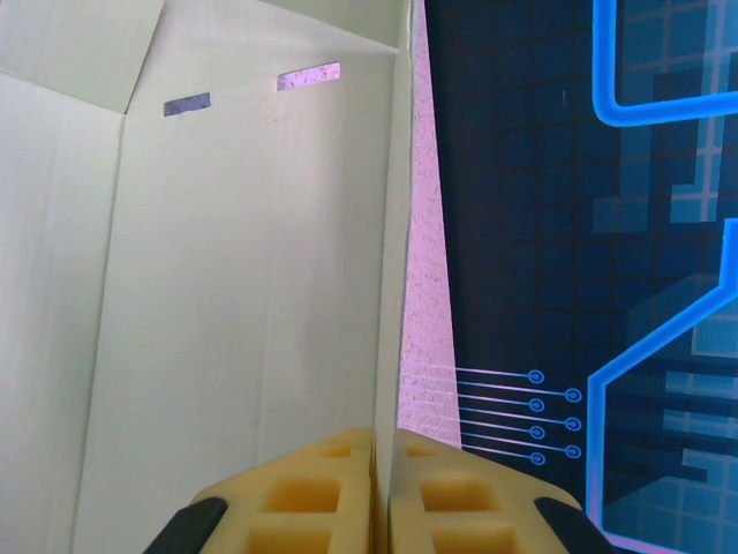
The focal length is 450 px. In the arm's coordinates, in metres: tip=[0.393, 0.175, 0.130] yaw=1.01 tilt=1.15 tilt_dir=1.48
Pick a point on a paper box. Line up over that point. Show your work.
Paper box: pixel (203, 294)
Spot straight below the gripper: (53, 383)
Offset right in the picture ≈ 0.022 m
Offset up in the picture ≈ 0.029 m
Picture right, in the arm's axes = (cos(yaw), sin(yaw)) = (cos(1.01), sin(1.01)) = (0.532, 0.847)
Picture up, in the arm's axes = (-sin(yaw), cos(yaw)) = (-0.847, 0.532)
Move = offset right × picture right + offset up × picture up = 0.022 × (0.532, 0.847) + 0.029 × (-0.847, 0.532) = (-0.013, 0.034) m
Goal = tip + move = (0.393, 0.175) + (-0.013, 0.034) = (0.380, 0.209) m
Distance to move = √((-0.013)² + 0.034²) = 0.036 m
Lined up before moving (within 0.02 m)? 0.036 ≥ 0.02, so no
